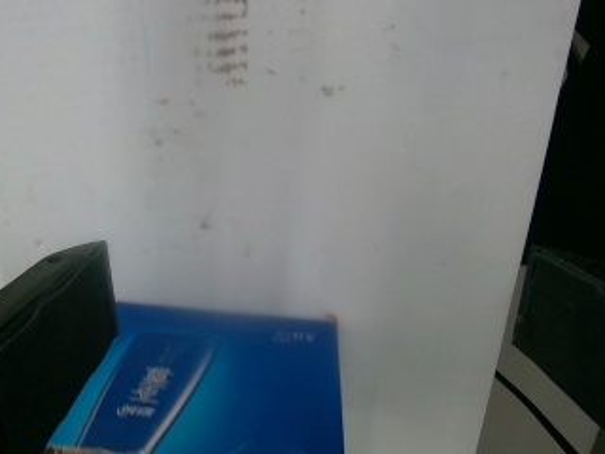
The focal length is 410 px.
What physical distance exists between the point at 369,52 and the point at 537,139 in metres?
0.138

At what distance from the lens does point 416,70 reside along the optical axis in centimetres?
29.8

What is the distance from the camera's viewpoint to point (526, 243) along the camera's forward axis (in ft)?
1.191

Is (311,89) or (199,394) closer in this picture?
(199,394)

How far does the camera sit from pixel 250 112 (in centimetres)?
31.0

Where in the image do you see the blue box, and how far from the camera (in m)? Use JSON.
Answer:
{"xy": [231, 388], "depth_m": 0.264}

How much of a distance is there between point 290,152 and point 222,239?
3.63 inches

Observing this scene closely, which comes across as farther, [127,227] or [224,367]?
[127,227]

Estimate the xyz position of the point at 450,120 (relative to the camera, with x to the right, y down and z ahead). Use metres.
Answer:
(0.107, -0.078, 0.307)

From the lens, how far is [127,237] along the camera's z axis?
344 millimetres

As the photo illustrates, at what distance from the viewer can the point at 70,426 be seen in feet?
0.723

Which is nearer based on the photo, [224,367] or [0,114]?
[224,367]

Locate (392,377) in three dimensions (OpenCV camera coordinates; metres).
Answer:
(0.080, 0.135, 0.375)

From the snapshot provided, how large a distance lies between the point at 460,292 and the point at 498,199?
0.081m

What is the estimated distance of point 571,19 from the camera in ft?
0.938

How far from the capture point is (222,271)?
350mm

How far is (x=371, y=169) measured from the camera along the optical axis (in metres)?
0.320

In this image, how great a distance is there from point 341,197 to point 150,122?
16.1 cm
